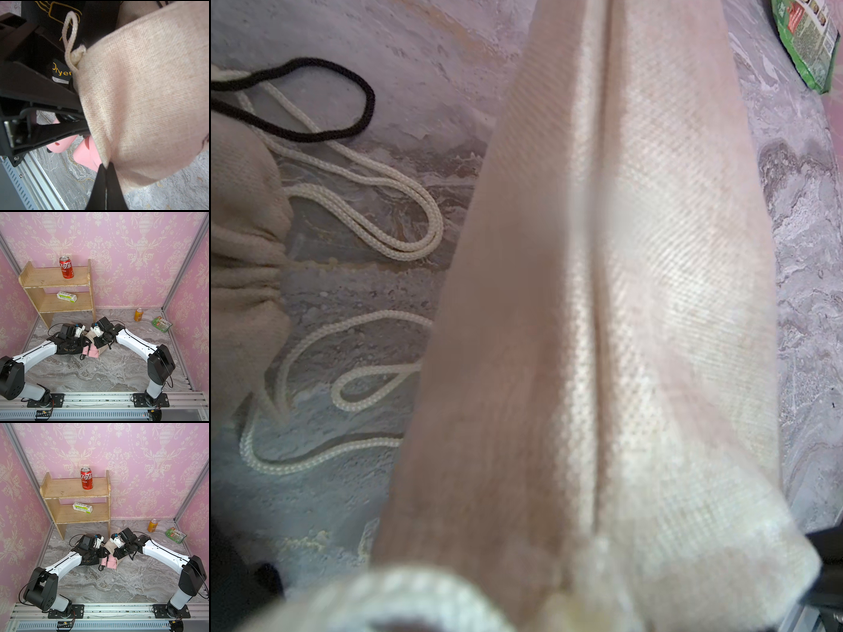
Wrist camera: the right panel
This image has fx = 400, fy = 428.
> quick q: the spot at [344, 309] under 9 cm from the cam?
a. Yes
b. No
b
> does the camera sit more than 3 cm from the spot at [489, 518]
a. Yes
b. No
a
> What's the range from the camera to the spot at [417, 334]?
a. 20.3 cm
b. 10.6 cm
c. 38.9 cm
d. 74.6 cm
a
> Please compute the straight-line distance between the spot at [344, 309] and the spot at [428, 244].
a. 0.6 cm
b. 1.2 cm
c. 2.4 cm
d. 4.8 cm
d
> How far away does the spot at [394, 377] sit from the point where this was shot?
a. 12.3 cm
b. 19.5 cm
b
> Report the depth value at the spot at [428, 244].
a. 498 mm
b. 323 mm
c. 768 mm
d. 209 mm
d
